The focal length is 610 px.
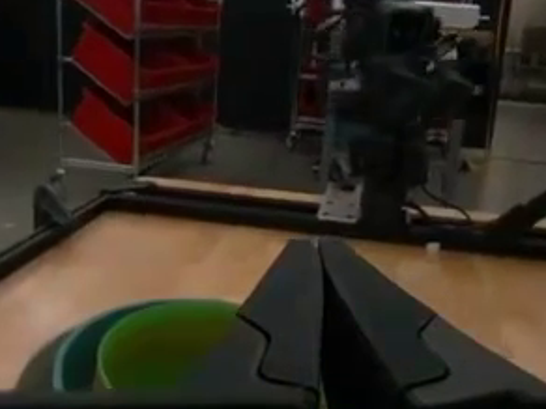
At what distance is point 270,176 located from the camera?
3.74m

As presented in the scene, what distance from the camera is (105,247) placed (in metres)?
0.70

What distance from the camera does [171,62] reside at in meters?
3.43

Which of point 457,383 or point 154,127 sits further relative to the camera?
point 154,127

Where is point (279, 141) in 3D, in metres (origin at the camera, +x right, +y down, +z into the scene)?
(0.050, -0.499, 4.703)

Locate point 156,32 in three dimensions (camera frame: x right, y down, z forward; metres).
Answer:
(-0.613, -0.904, 3.120)

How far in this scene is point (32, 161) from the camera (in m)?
3.81

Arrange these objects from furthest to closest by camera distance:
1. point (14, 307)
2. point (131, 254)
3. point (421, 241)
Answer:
point (421, 241)
point (131, 254)
point (14, 307)

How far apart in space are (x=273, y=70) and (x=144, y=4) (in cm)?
154.6

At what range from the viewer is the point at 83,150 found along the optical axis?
11.310 feet

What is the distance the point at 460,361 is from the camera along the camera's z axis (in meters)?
0.07

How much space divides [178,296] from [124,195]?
287 mm

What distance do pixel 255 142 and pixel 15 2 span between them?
7.106ft

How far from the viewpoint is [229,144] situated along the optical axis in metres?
4.53

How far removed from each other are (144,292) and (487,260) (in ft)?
1.34

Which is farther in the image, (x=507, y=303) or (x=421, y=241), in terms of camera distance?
(x=421, y=241)

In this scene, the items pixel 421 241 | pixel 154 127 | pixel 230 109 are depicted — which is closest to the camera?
pixel 421 241

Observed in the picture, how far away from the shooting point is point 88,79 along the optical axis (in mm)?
3241

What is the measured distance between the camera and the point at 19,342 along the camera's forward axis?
0.50 metres

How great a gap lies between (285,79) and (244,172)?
0.99 m

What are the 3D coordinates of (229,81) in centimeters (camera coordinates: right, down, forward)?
(-32.6, -91.8, 444.7)

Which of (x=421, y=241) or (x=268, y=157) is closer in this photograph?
(x=421, y=241)

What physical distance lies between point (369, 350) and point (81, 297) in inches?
21.54
